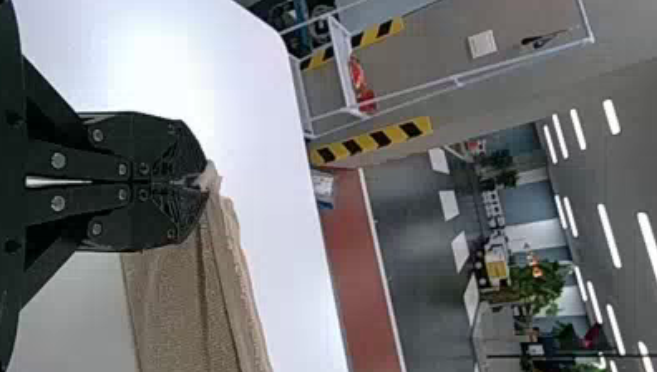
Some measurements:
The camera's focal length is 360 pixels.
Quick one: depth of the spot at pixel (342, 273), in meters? The camera is 2.471 m from the spot at pixel (342, 273).
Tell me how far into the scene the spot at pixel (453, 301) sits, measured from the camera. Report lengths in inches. It's 213.3 in away.
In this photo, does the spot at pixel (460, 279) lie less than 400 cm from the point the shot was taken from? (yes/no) no
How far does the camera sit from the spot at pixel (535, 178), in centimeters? Roughly 1307.8 cm from the viewpoint.
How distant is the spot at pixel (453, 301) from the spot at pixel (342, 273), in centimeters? Looks like 363.0 cm.
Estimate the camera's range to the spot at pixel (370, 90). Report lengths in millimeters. The spot at pixel (370, 90) sits about 2012 mm away.
